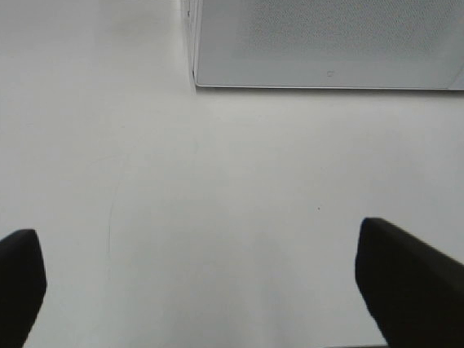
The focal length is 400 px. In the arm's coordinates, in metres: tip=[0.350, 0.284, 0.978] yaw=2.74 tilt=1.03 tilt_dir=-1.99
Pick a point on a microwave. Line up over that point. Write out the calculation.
Microwave: pixel (325, 33)
Going straight down, the gripper lands: below the picture
Gap right in the picture ≈ 0.158 m
Gap up in the picture ≈ 0.371 m
Picture right, in the arm's axes = (cos(yaw), sin(yaw)) = (cos(2.74), sin(2.74)) = (-0.920, 0.391)
Picture up, in the arm's axes = (-sin(yaw), cos(yaw)) = (-0.391, -0.920)
Move = gap right × picture right + gap up × picture up = 0.158 × (-0.920, 0.391) + 0.371 × (-0.391, -0.920) = (-0.290, -0.280) m
Target = tip + move = (0.350, 0.284) + (-0.290, -0.280) = (0.060, 0.004) m
Distance to move = √((-0.290)² + (-0.280)²) = 0.403 m
Lined up already (within 0.02 m)? 0.403 ≥ 0.02, so no
